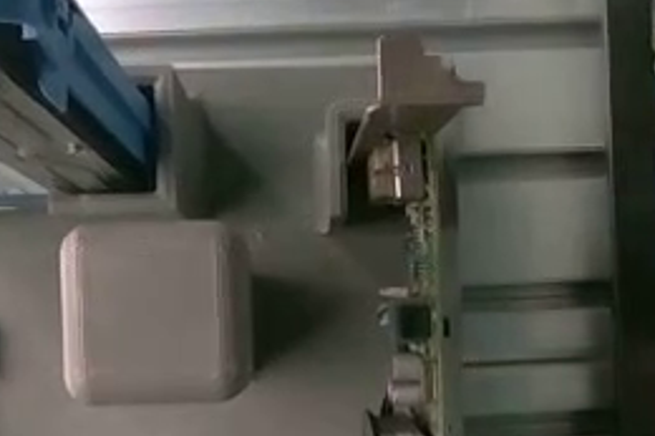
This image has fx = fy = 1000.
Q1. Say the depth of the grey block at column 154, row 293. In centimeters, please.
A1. 15.6 centimeters.

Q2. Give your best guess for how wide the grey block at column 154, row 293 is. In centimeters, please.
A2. 2.9 centimeters.

